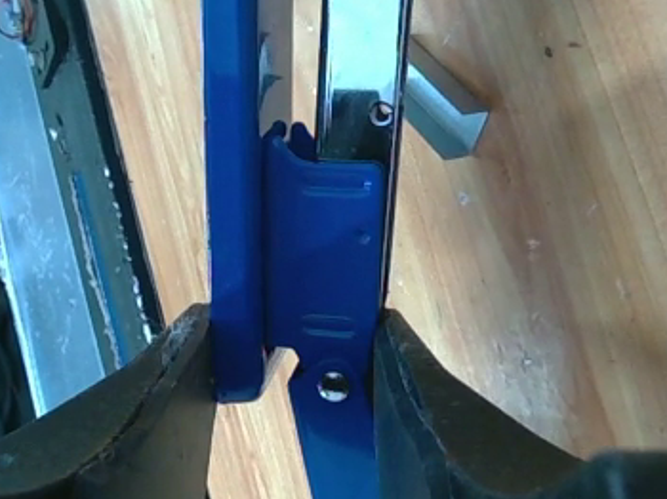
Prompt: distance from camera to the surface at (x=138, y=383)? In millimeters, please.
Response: 102 mm

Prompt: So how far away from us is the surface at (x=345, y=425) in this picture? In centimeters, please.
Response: 13.8 cm

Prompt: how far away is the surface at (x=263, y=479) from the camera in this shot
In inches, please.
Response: 12.3 in

